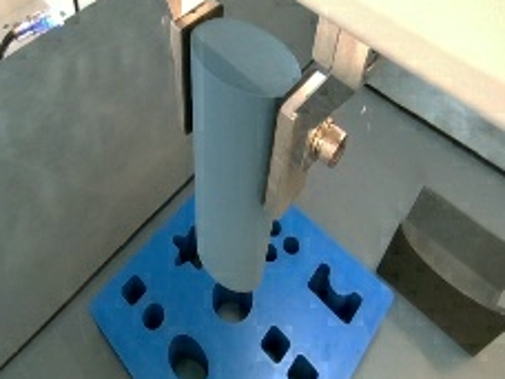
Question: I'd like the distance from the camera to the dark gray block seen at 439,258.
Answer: about 41 cm

